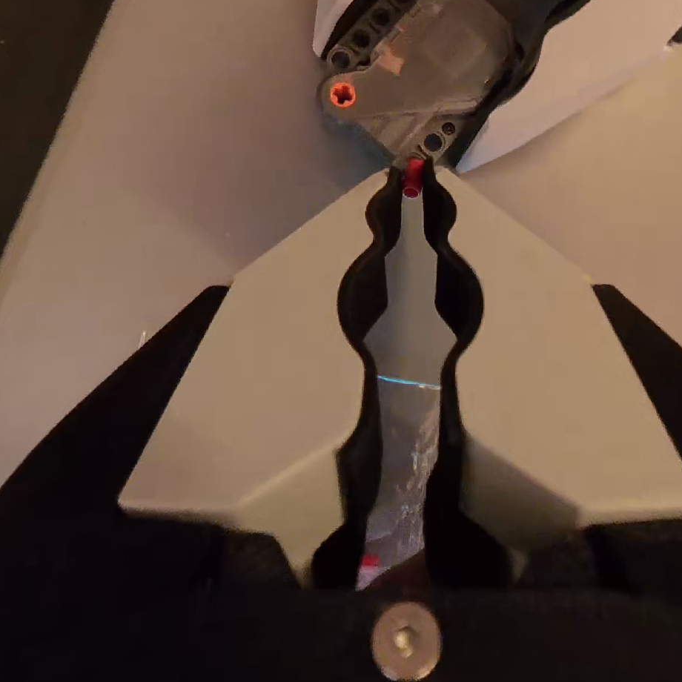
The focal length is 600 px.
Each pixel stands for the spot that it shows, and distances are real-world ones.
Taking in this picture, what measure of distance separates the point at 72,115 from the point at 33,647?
143mm

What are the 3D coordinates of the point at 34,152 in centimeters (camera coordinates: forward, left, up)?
(16.3, 8.1, 5.2)

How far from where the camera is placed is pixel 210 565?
0.218ft

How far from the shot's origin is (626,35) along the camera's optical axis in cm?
10.9

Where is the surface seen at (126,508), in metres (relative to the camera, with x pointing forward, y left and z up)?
(0.071, 0.022, -0.016)

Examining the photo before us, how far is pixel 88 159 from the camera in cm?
16.6

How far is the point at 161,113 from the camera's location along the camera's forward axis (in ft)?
0.537

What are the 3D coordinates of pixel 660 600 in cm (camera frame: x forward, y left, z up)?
(5.8, -3.0, -2.3)

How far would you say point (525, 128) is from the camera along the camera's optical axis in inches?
5.37

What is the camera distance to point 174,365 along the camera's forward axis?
0.281 feet

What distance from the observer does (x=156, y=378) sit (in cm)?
8.4

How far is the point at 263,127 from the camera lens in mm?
163

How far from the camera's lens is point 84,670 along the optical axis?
5.6 centimetres

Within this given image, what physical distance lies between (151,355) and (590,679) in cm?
6.3
